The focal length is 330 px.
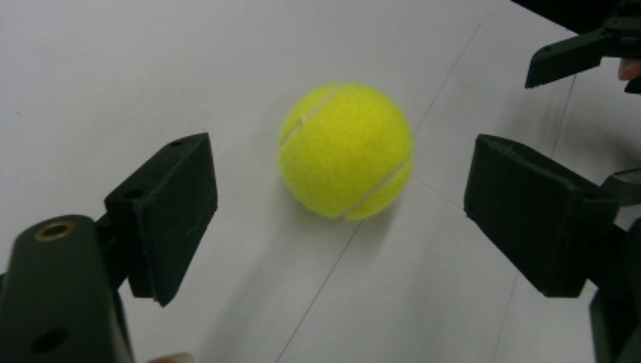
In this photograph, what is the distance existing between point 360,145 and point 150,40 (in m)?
0.173

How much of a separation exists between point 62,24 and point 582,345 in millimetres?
365

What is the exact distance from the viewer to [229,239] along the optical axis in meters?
0.167

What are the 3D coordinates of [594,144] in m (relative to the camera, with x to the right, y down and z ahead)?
(0.214, -0.029, 0.254)

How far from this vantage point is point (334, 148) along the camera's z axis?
13.5 centimetres

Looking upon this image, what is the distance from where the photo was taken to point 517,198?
0.083 m

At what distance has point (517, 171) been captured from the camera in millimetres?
82

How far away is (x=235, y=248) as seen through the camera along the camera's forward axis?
0.166m

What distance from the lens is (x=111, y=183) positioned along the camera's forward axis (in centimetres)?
16.9

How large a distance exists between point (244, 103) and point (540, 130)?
8.73 inches

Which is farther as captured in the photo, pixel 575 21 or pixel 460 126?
pixel 575 21

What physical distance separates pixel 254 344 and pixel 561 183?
0.135 metres

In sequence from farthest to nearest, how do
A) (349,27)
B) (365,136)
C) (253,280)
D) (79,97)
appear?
1. (349,27)
2. (79,97)
3. (253,280)
4. (365,136)

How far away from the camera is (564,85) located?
0.282m

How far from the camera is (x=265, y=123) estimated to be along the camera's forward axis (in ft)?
0.670

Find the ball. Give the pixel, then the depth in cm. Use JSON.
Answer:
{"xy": [345, 148], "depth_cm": 13.5}

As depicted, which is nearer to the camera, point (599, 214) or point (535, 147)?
point (599, 214)

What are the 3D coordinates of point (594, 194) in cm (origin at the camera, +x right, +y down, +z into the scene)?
(5.7, 0.3, 6.8)
